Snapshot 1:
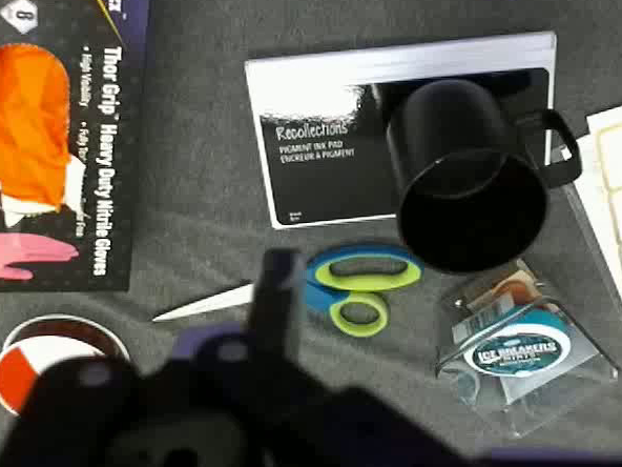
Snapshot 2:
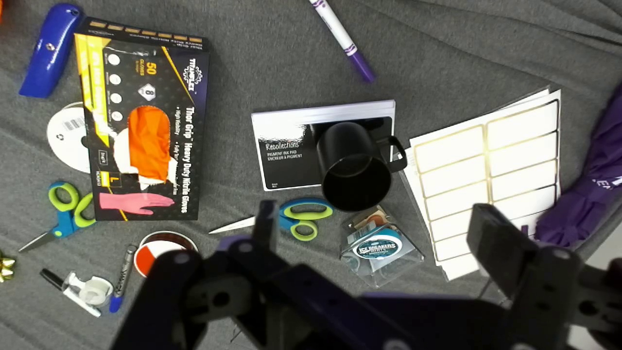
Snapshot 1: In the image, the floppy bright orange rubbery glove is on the left.
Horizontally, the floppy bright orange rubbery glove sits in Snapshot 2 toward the left.
